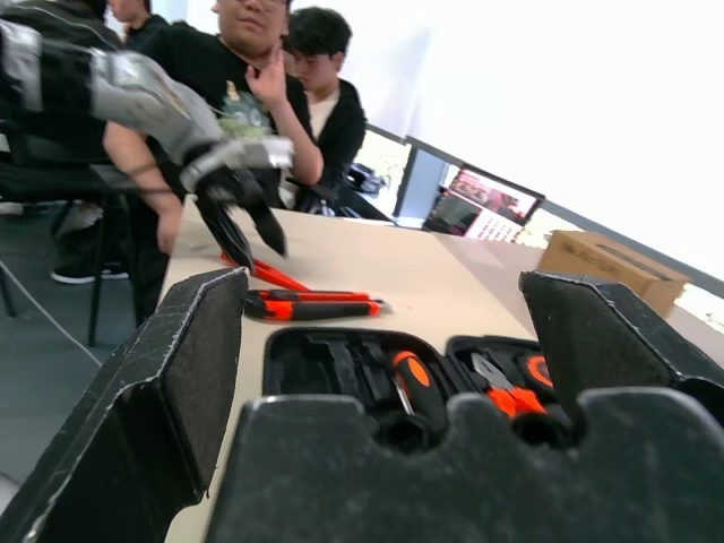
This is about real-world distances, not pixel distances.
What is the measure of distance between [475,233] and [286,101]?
1.697 feet

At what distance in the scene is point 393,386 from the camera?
331 mm

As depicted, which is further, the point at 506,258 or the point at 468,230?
the point at 468,230

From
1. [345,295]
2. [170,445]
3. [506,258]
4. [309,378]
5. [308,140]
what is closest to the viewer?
[170,445]

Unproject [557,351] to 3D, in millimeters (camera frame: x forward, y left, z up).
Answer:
(89, -40, -16)

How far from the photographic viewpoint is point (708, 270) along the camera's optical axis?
75.4cm

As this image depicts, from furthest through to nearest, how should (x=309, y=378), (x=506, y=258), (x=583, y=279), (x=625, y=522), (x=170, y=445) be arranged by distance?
(x=506, y=258), (x=309, y=378), (x=583, y=279), (x=170, y=445), (x=625, y=522)

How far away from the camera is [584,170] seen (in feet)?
3.150

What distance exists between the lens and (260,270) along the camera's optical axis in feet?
1.462

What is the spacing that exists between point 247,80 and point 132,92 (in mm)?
615

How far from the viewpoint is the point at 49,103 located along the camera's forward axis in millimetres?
357

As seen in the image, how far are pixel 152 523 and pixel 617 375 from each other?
72 millimetres

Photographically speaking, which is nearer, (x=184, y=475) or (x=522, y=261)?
(x=184, y=475)

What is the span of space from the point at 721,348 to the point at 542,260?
0.302 meters

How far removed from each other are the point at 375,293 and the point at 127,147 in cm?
71.1

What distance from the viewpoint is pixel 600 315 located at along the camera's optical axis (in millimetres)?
74

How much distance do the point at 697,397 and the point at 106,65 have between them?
438 mm

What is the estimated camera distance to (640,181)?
859mm

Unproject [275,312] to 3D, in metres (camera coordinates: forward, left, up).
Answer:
(0.391, 0.070, -0.038)

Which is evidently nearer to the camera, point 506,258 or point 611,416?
point 611,416

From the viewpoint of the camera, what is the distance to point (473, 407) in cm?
5.1

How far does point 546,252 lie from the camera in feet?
1.827

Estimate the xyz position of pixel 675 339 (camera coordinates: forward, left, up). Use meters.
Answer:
(0.063, -0.046, -0.010)
